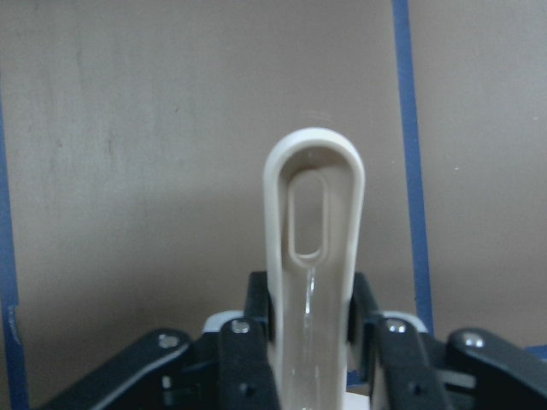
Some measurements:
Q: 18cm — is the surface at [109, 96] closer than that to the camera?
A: no
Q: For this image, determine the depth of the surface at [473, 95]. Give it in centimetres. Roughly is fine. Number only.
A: 24
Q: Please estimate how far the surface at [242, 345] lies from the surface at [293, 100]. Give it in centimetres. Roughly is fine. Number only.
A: 17
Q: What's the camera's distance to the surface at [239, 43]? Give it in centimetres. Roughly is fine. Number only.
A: 23
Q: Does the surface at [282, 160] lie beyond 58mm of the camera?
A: yes
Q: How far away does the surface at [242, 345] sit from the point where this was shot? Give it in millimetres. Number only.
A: 99
